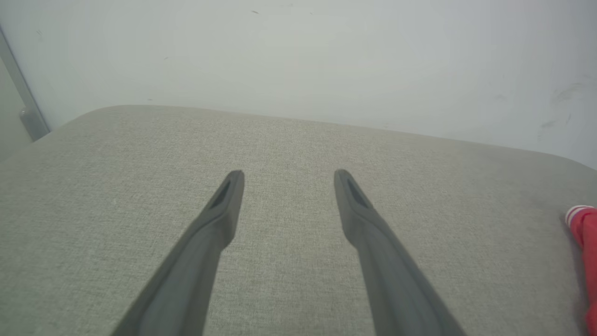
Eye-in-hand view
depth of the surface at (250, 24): 49.2 cm
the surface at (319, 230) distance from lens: 22.2 cm
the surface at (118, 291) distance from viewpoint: 16.1 cm
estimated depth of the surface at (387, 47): 51.6 cm
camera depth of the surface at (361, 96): 58.3 cm
